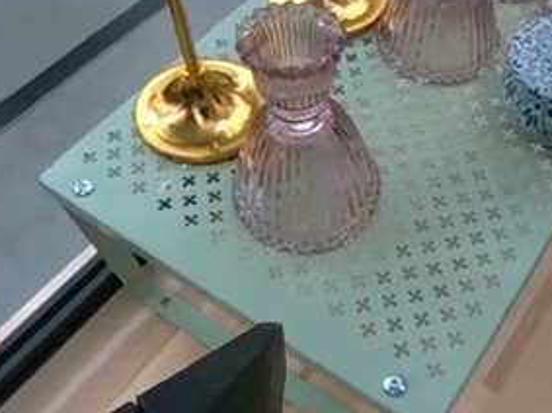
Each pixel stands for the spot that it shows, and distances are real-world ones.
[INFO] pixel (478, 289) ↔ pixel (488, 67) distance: 0.136m
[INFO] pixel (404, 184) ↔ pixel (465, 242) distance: 0.043m
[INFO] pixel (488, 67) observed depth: 0.333m
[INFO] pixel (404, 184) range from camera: 0.297m
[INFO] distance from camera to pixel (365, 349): 0.251m
